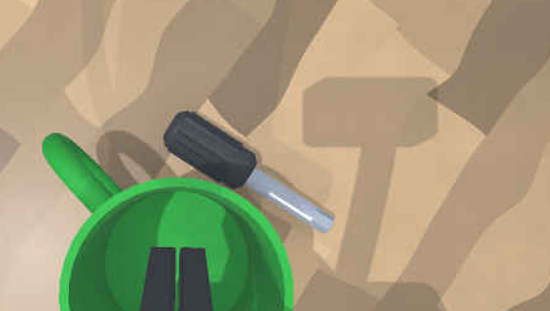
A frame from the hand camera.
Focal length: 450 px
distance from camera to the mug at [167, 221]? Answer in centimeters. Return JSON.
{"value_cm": 21.0}
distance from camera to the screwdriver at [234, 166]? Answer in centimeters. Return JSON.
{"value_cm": 20.3}
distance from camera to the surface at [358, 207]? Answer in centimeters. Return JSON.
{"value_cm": 23.6}
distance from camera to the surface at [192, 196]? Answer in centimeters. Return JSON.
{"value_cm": 21.4}
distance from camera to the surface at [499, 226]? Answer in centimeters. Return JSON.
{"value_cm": 25.1}
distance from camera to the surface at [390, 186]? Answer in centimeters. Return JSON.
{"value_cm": 24.1}
